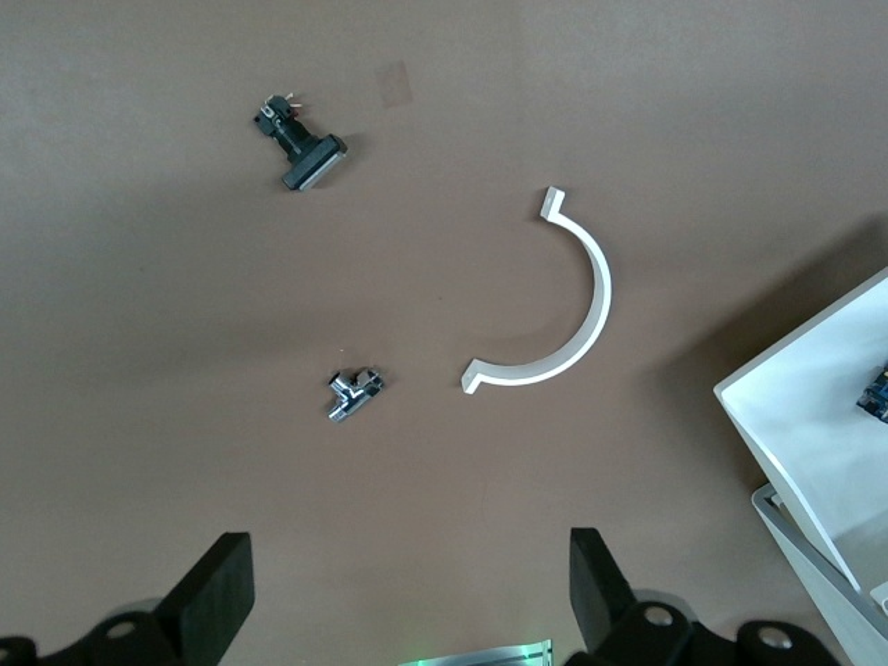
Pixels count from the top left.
The lateral offset of the white curved strip from the gripper fingertips is 3.8 cm right.
The fingertips would come level with the white curved strip after a forward move of 32.7 cm.
Looking through the wrist camera, the vertical separation between the gripper's forward line and the white curved strip is 0.2 cm up.
